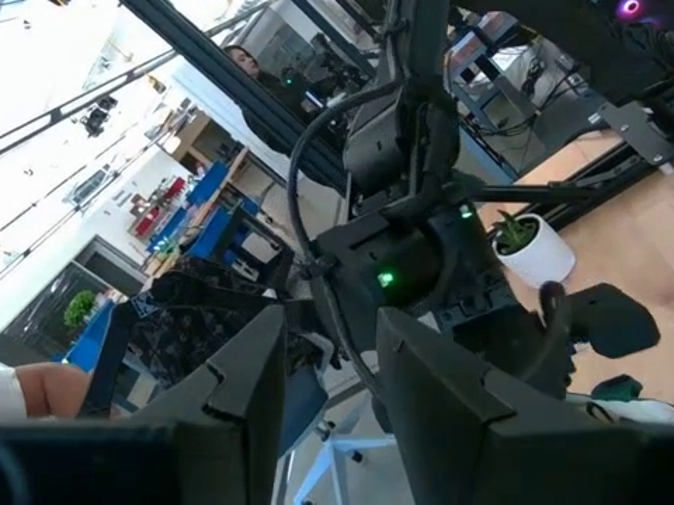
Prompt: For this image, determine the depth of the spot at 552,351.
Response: ~25.9 cm

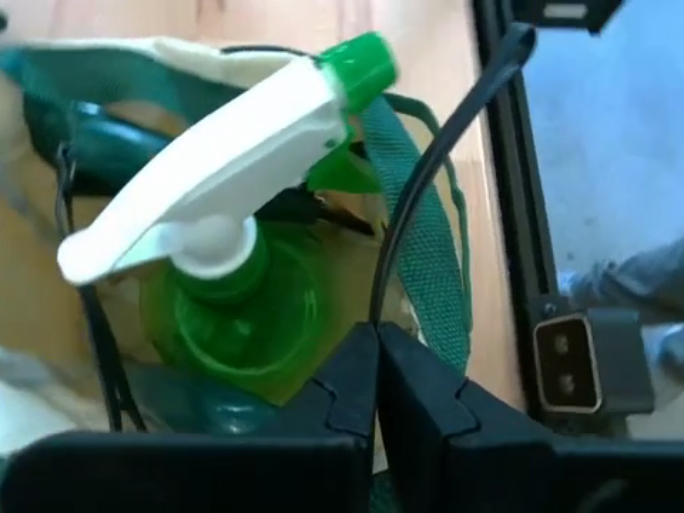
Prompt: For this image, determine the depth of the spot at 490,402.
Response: ~6.8 cm

